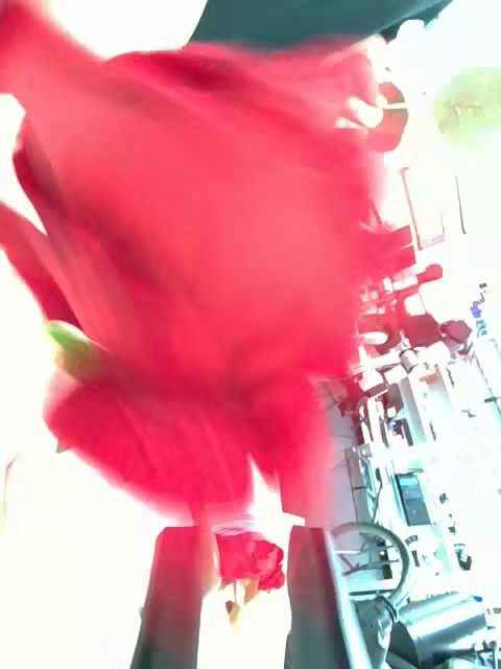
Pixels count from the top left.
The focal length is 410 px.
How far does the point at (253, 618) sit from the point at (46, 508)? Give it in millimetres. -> My estimate is 461 mm.
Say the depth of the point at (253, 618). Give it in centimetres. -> 70.3 cm or so.
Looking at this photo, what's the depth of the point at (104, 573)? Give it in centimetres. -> Somewhere near 48.3 cm.
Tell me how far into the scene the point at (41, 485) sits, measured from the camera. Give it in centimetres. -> That's 44.4 cm.
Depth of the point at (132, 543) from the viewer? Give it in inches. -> Approximately 21.1 in.
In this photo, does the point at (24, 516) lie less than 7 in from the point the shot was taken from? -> No.
